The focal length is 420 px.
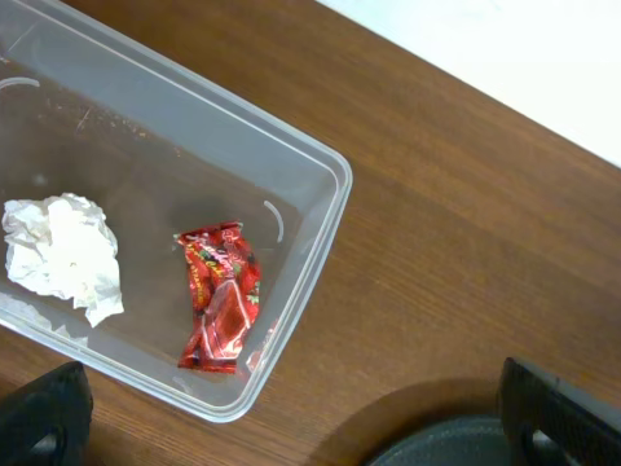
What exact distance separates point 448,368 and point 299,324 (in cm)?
14.0

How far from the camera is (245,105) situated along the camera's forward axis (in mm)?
288

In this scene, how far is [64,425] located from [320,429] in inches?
11.22

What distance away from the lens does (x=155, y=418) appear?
30.9 centimetres

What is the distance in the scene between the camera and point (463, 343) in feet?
1.26

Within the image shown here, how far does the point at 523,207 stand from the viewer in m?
0.44

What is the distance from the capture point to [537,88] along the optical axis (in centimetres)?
43.7

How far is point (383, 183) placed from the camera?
40.6 cm

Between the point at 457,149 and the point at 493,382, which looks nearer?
the point at 493,382

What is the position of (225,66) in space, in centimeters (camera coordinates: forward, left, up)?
(40.0, 8.2, 15.9)

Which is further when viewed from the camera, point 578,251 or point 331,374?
point 578,251

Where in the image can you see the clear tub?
(322,170)

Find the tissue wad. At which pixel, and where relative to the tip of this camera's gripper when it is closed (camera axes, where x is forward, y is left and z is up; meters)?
(65, 253), offset (0.187, 0.165, 0.020)

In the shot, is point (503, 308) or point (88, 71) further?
point (503, 308)

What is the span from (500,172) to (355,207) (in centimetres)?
16.8

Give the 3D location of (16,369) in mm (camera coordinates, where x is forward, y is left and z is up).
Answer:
(296, 214, -99)

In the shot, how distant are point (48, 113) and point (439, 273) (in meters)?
0.37

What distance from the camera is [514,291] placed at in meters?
0.41

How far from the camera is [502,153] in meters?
0.45
